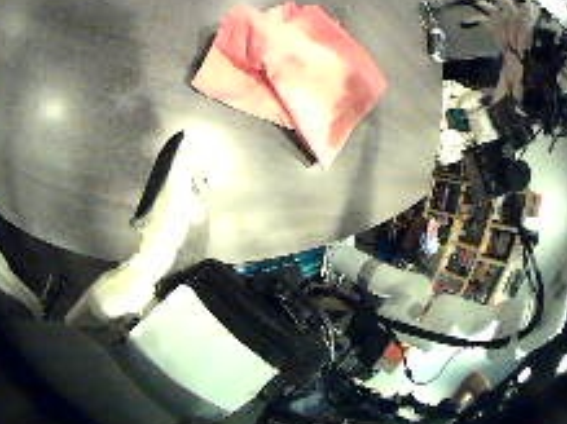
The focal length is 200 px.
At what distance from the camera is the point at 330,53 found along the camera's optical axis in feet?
0.75

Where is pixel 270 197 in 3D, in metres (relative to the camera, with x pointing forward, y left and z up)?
(0.355, 0.023, 0.024)

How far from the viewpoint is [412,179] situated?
2.260 feet

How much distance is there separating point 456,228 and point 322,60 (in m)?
2.48

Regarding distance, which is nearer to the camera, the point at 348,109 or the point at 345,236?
the point at 348,109

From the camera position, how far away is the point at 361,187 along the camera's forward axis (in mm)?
494

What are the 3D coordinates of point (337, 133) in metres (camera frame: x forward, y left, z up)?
(0.309, -0.094, 0.131)

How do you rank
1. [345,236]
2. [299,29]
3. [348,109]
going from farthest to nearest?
[345,236] → [348,109] → [299,29]

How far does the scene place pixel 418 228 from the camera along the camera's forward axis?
165.6 centimetres

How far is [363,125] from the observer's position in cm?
41.8

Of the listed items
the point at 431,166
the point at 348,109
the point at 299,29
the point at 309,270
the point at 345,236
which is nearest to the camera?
the point at 299,29

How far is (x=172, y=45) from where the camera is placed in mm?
172

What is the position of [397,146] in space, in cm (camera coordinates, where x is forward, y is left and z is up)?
(54.0, -36.5, 18.6)

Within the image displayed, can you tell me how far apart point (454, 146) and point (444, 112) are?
10.28 inches

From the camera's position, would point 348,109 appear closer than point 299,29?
No

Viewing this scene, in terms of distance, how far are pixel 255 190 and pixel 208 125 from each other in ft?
0.43

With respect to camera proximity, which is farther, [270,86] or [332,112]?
[332,112]

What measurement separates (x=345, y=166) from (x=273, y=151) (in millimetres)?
197

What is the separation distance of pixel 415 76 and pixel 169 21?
776 millimetres

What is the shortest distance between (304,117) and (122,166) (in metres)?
0.26

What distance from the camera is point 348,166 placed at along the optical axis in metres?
0.44

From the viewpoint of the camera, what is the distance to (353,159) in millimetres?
437

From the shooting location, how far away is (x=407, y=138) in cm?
56.7
